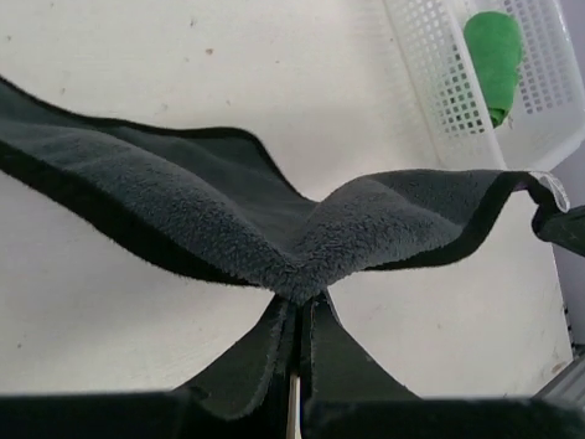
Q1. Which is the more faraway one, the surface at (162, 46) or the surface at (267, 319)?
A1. the surface at (162, 46)

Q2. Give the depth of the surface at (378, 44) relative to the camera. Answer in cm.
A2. 55.4 cm

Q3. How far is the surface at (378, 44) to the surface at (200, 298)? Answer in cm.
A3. 35.5 cm

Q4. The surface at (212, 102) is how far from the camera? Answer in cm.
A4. 42.6 cm

